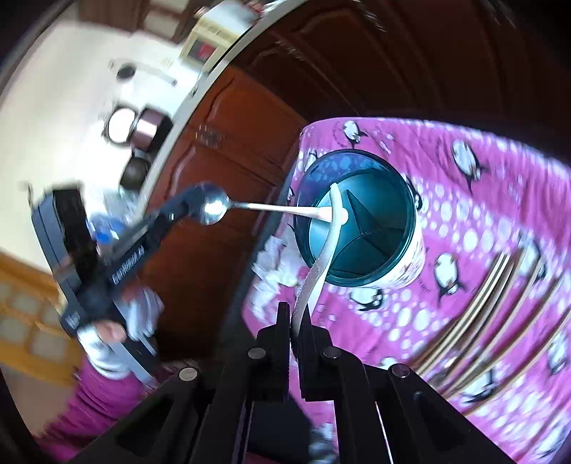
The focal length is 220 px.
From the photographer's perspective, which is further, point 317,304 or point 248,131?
point 248,131

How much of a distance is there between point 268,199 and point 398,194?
45.06 inches

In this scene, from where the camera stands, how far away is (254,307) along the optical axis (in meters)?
0.416

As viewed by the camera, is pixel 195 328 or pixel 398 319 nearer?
pixel 398 319

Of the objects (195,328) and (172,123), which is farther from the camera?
(195,328)

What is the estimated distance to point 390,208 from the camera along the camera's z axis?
0.184 m

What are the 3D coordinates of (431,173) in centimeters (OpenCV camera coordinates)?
(18.3, -10.3, 22.3)

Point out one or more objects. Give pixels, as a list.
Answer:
- white handle [285,209]

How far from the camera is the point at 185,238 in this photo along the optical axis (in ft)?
3.429

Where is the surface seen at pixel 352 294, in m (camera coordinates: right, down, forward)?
(0.089, 0.056, 0.294)

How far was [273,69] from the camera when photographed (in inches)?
30.88

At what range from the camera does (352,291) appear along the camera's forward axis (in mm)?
295

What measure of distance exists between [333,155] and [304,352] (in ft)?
0.585

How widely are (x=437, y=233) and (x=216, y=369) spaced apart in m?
0.271

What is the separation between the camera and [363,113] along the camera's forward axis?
2.933 ft

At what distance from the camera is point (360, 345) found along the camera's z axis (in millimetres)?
261

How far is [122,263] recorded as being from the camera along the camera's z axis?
0.120 m

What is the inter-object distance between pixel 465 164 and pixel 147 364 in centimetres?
42.8
